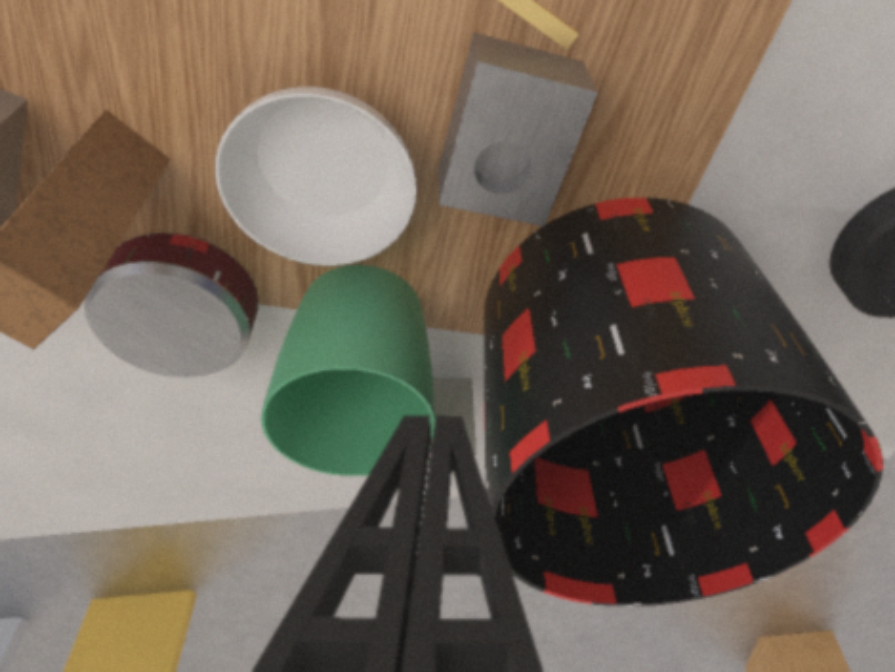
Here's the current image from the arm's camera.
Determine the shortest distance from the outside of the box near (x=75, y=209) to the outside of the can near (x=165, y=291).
2 cm
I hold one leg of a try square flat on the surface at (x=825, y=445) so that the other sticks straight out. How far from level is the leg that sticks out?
2°
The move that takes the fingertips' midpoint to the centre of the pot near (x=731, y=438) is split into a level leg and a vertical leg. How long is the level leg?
21 cm
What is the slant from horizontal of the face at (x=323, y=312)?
85°
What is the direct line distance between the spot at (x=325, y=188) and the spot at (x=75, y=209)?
11 cm
